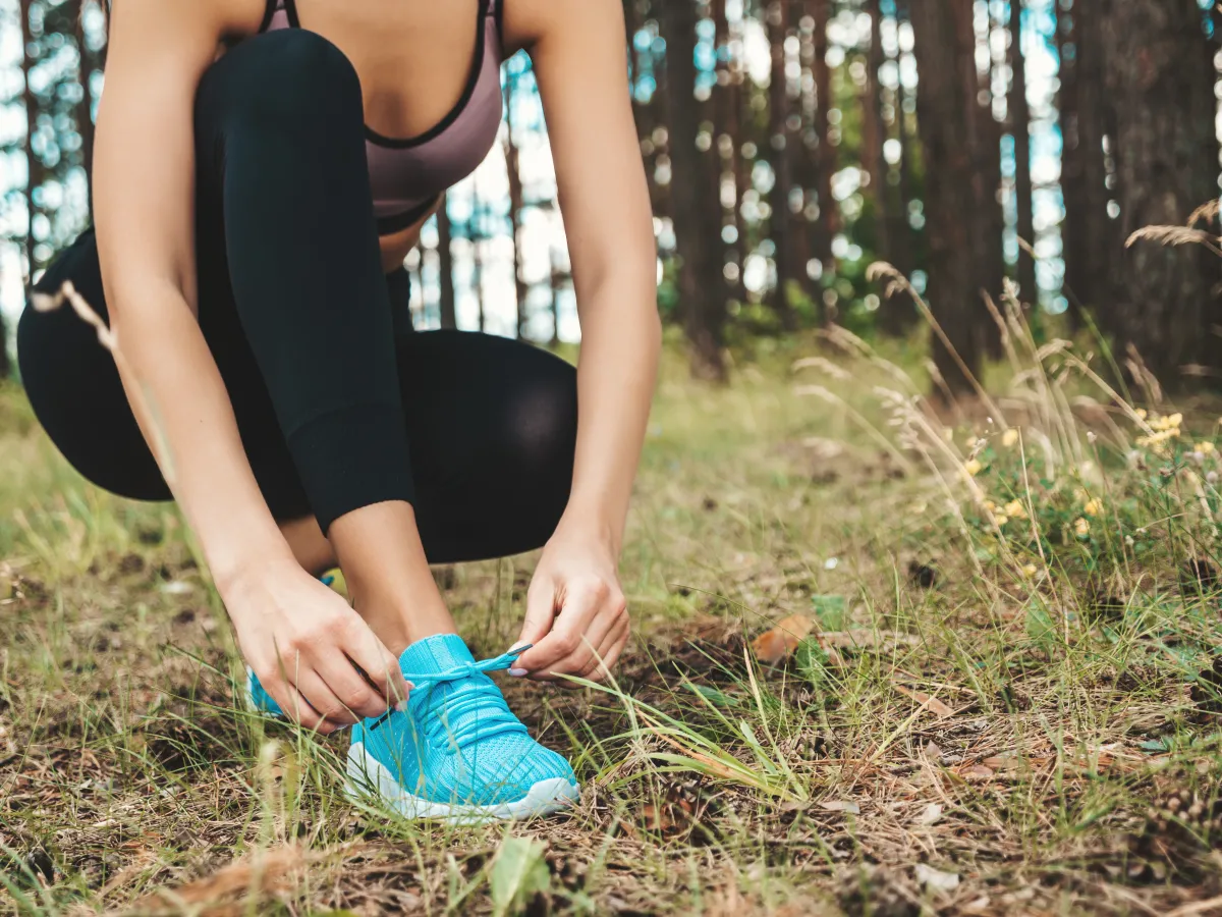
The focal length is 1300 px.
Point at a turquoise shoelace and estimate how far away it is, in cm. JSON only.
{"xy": [465, 703], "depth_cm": 99.4}
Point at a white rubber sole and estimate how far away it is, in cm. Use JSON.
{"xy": [444, 811], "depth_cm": 95.1}
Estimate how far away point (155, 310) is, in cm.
104.5
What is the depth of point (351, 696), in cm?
93.9
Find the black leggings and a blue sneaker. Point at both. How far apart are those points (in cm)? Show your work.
Black leggings: pixel (316, 332), depth ≈ 104.3 cm
Blue sneaker: pixel (456, 746), depth ≈ 94.3 cm
Offset in the image plane ≈ 33.2 cm
Depth offset = 104.3 - 94.3 = 10.0 cm
Straight-line distance = √(offset in the image plane² + depth offset²) = √(33.2² + 10.0²) = 34.7 cm
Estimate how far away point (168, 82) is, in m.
1.111
